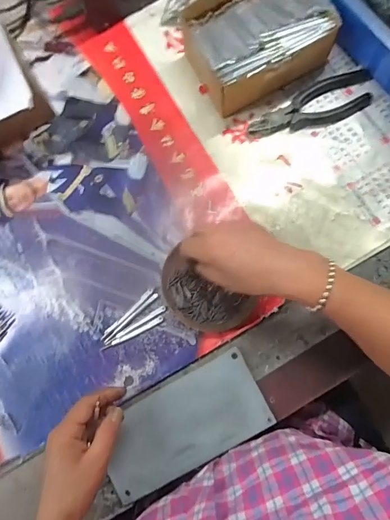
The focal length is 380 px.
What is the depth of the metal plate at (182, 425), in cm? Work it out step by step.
Edge pixels: (108, 474), (260, 391)
True size across the line of sight ~ 20.2 cm
Size in the image = sqrt((260 - 108)**2 + (474 - 391)**2) = 173 px
Distance = focal length * true size / size in the image = 380 * 20.2 / 173 = 44.4 cm
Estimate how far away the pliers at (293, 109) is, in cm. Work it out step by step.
Edge pixels: (247, 133), (372, 94)
True size across the line of sight ~ 17.0 cm
Size in the image = sqrt((372 - 247)**2 + (133 - 94)**2) = 131 px
Distance = focal length * true size / size in the image = 380 * 17.0 / 131 = 49.3 cm
